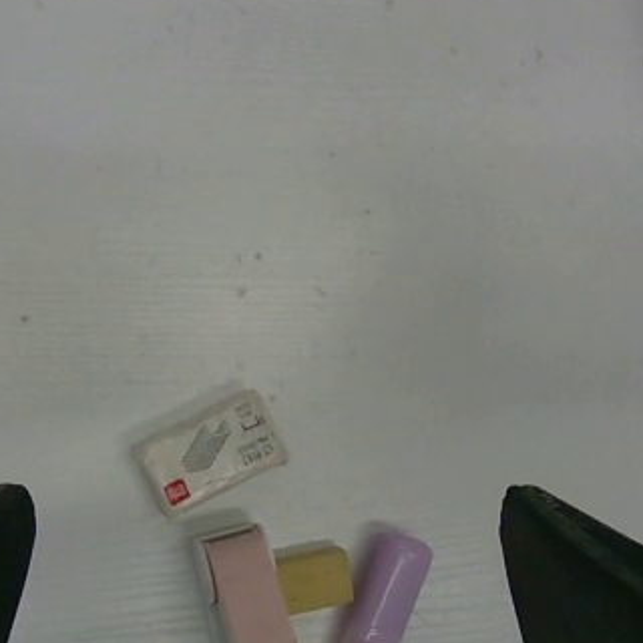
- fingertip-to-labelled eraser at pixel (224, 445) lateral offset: left 21 millimeters
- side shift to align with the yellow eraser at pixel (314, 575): right 14 millimeters
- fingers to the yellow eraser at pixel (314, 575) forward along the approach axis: 69 millimeters
